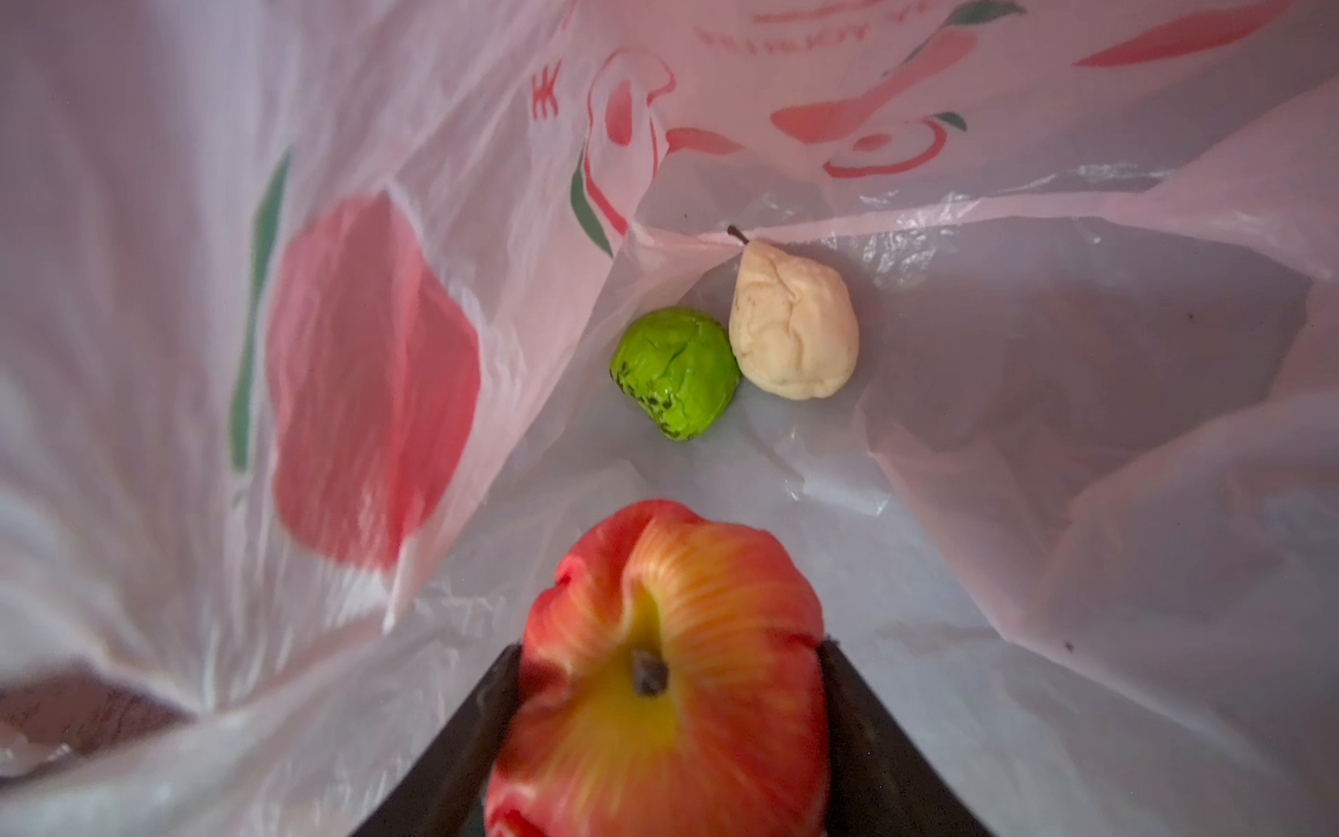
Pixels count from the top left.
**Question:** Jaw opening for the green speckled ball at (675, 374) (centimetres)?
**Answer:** Somewhere near 7 centimetres.

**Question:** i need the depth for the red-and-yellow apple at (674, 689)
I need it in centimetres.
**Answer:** 7 centimetres.

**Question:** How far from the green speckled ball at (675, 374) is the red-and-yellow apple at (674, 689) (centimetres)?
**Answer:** Estimated: 20 centimetres.

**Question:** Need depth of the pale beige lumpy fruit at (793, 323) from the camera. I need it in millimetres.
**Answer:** I'd estimate 238 millimetres.

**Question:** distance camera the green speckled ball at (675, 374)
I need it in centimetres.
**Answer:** The depth is 26 centimetres.

